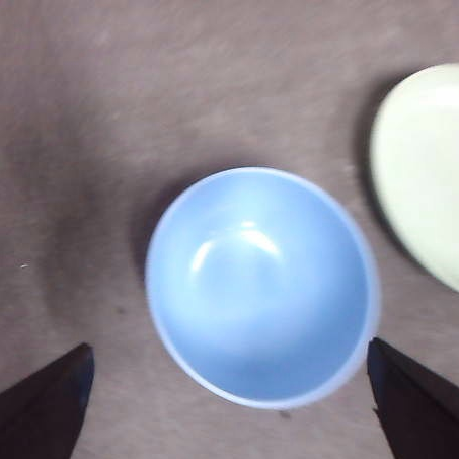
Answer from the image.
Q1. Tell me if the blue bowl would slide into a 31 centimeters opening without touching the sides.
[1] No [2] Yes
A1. 2

